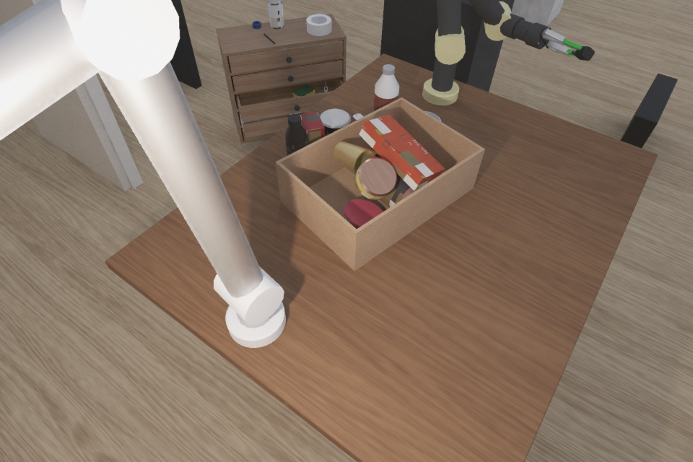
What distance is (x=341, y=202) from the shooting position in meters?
1.072

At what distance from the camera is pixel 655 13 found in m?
3.445

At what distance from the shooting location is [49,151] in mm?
2328

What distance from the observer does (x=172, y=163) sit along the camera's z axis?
493 mm

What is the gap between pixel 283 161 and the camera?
0.989m

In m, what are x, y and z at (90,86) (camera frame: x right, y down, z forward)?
(-0.974, -0.551, 1.762)

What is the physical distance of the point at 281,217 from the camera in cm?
104.3

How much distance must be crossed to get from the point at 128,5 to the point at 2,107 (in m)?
0.121

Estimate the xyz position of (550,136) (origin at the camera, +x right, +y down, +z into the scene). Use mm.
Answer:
(551, -256, 1250)

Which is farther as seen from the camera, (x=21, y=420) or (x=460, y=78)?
(x=460, y=78)

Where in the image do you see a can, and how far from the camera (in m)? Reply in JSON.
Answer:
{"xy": [375, 178], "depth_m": 0.956}

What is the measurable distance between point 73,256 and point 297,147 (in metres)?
1.330

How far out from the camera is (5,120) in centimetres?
35.3

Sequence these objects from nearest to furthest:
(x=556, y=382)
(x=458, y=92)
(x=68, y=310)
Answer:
(x=556, y=382) < (x=458, y=92) < (x=68, y=310)

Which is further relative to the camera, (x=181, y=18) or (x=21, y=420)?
(x=181, y=18)

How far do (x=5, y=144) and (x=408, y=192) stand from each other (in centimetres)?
234.5

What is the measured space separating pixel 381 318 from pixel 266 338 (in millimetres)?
218

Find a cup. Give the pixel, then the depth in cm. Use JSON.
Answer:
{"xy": [351, 155], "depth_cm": 99.0}

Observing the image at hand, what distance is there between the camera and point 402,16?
6.749 feet
